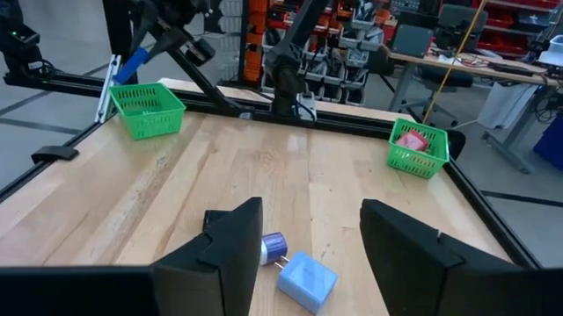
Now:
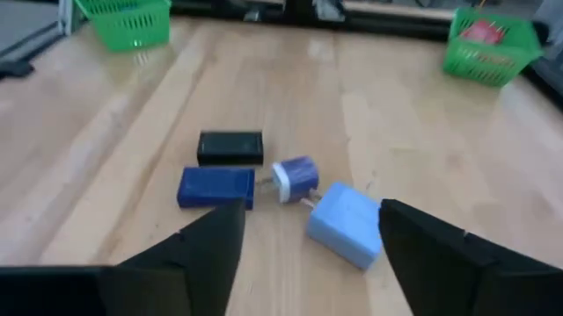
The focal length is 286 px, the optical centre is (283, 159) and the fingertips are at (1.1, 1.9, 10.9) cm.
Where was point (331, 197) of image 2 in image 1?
[295, 261]
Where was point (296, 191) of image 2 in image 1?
[271, 257]
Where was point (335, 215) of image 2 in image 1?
[297, 274]
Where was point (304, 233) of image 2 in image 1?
[276, 287]
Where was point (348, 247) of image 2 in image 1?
[305, 298]
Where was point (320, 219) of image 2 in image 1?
[287, 277]
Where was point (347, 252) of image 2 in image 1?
[303, 301]
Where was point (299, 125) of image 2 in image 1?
[276, 206]
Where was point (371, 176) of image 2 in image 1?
[326, 248]
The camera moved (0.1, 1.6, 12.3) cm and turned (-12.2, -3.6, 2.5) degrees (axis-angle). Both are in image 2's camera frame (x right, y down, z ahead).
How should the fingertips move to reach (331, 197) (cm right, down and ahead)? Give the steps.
In image 1: (295, 261)
Lens distortion: small
Without the rotation = (295, 261) rotated by (12.2, 3.6, -2.5) degrees = (315, 196)
Disparity in x = 315 - 331 = -16 px
Pixels from centre = 315 - 283 = 32 px
Depth = (focal length · move right - pixels from centre · move ahead) / disparity = (286 · 0.1 - 32 · 12.3) / (-16) = (28.6 - 393.6) / (-16) = -365 / (-16) = 22.8 cm
Right of the camera = (x - centre x) · depth / focal length = (331 - 283) · 22.8 / 286 = 3.8 cm
Down from the camera = (y - centre y) · depth / focal length = (197 - 159) · 22.8 / 286 = 3.0 cm
From the fingertips = (right, down, depth) - fingertips = (3.8, 3.0, 22.8) - (1.1, 1.9, 10.9) = (2.7, 1.1, 11.9) cm
Between the fingers? no
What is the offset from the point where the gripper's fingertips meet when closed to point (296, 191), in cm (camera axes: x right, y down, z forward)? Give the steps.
In image 1: (271, 257)
Lens distortion: small
Without the rotation = (271, 257) rotated by (12.2, 3.6, -2.5) degrees = (292, 193)
Disparity in x = 292 - 296 = -4 px, too small to triangulate
Estimated depth ≈ 23.7 cm
Right of the camera = (x - centre x) · depth / focal length = (296 - 283) · 23.7 / 286 = 1.1 cm
Down from the camera = (y - centre y) · depth / focal length = (191 - 159) · 23.7 / 286 = 2.7 cm
From the fingertips = (right, down, depth) - fingertips = (1.1, 2.7, 23.7) - (1.1, 1.9, 10.9) = (0.0, 0.8, 12.8) cm
Between the fingers? no
